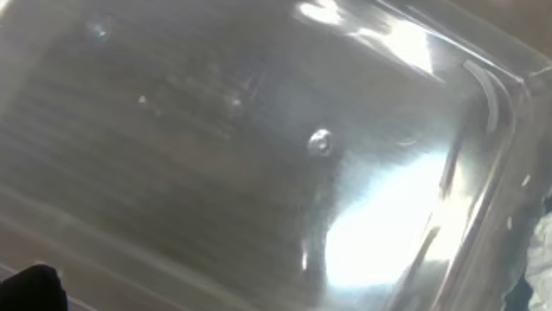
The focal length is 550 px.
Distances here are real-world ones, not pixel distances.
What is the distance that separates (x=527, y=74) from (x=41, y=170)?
24.5 centimetres

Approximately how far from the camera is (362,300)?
269mm

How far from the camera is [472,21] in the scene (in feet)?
0.881

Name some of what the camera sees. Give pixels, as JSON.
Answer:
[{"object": "clear tub", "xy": [224, 88]}]

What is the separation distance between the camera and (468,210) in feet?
0.897

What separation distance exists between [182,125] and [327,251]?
93mm

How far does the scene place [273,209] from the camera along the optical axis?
26.9 cm

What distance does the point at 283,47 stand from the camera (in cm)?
27.2

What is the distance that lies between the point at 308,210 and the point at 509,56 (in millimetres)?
132

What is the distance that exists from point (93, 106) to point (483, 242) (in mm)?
203

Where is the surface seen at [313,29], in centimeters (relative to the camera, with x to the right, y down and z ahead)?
(1.9, -6.4, 27.4)

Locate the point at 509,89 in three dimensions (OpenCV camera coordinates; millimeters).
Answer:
(123, -34, 276)

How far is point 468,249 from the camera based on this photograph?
27.2 centimetres

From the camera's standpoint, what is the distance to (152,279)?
265 mm

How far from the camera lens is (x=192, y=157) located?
268mm
